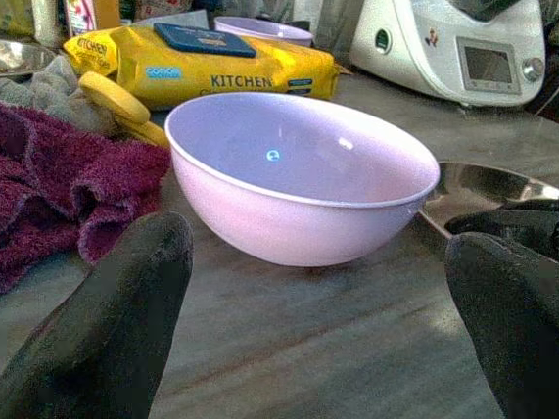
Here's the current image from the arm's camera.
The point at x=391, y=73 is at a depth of 610 millimeters.
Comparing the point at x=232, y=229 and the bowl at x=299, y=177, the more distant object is the bowl at x=299, y=177.
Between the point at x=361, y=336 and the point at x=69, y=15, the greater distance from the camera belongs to the point at x=69, y=15.
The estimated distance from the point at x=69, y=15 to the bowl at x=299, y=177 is 334 millimeters.
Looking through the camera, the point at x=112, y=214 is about 193 millimeters away.
